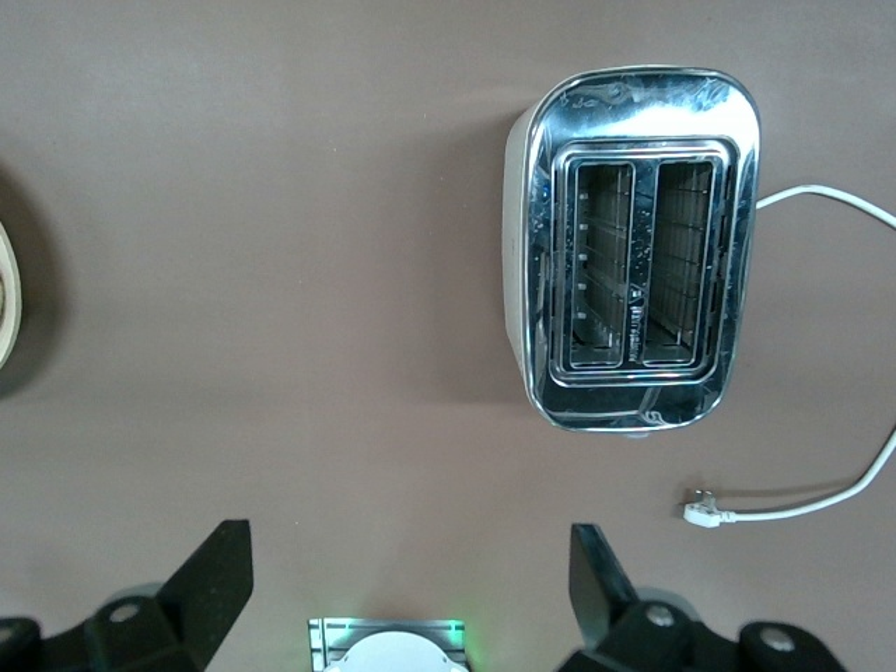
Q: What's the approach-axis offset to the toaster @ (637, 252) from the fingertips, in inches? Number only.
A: 8.1
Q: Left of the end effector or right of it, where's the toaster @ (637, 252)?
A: right
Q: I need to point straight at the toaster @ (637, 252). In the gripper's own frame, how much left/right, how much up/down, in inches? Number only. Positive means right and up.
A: 5.4, 3.7
